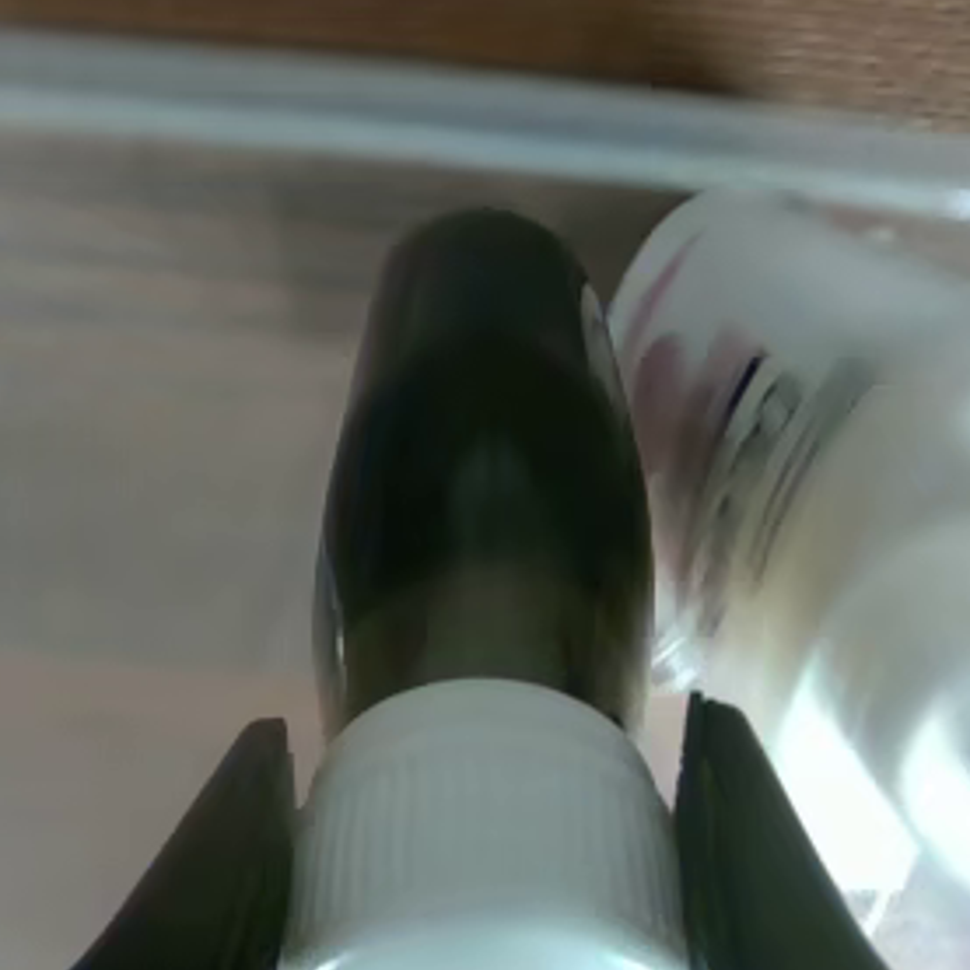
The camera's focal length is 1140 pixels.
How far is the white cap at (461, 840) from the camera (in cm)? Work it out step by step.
True size ≈ 2.4 cm
Edge pixels: (299, 840), (670, 840)
Size in pixels = 670 - 299 = 371 px
Depth = focal length × true size / size in pixels = 1140 × 2.4 / 371 = 7.4 cm
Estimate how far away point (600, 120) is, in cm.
19.4
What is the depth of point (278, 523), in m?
0.218
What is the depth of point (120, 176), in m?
0.197
